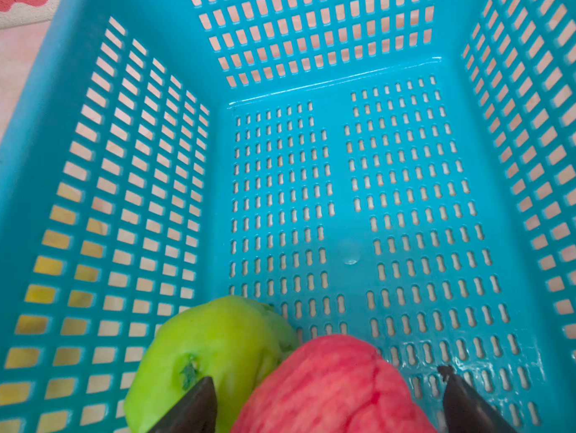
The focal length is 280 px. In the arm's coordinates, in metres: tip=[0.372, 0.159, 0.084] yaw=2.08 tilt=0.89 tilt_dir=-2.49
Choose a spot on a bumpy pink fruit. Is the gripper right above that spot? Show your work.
Bumpy pink fruit: pixel (336, 417)
Where the gripper would land: (324, 390)
Offset right in the image ≈ 0.006 m
Offset up in the image ≈ -0.004 m
Image right, in the arm's axes = (cos(yaw), sin(yaw)) = (cos(2.08), sin(2.08)) = (-0.487, 0.873)
Image up, in the arm's axes = (-sin(yaw), cos(yaw)) = (-0.873, -0.487)
Move = offset right × image right + offset up × image up = 0.006 × (-0.487, 0.873) + (-0.004) × (-0.873, -0.487) = (0.001, 0.007) m
New position = tip + move = (0.372, 0.159) + (0.001, 0.007) = (0.373, 0.166) m
Length of the move = √(0.001² + 0.007²) = 0.007 m
Lined up (within 0.02 m)? 0.007 < 0.02, so yes
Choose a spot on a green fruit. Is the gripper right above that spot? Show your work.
Green fruit: pixel (218, 339)
Where the gripper would land: (324, 390)
Offset right in the image ≈ -0.042 m
Offset up in the image ≈ 0.017 m
Image right, in the arm's axes = (cos(yaw), sin(yaw)) = (cos(2.08), sin(2.08)) = (-0.487, 0.873)
Image up, in the arm's axes = (-sin(yaw), cos(yaw)) = (-0.873, -0.487)
Move = offset right × image right + offset up × image up = -0.042 × (-0.487, 0.873) + 0.017 × (-0.873, -0.487) = (0.006, -0.045) m
New position = tip + move = (0.372, 0.159) + (0.006, -0.045) = (0.378, 0.114) m
Length of the move = √(0.006² + (-0.045)²) = 0.045 m
Lined up (within 0.02 m)? 0.045 ≥ 0.02, so no
